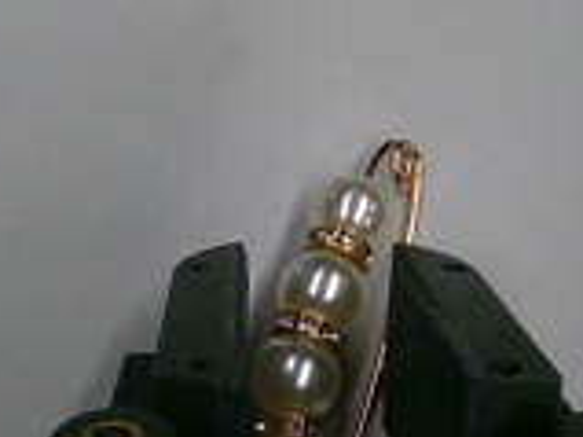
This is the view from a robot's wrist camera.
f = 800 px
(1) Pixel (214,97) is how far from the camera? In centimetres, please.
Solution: 13.1 cm
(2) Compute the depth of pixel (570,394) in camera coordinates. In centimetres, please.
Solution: 11.8 cm
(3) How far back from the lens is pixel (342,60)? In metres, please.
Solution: 0.135 m
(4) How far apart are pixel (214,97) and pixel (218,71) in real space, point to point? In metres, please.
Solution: 0.005 m
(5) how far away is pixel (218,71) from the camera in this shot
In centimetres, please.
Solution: 13.3 cm
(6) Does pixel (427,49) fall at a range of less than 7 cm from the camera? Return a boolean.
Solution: false
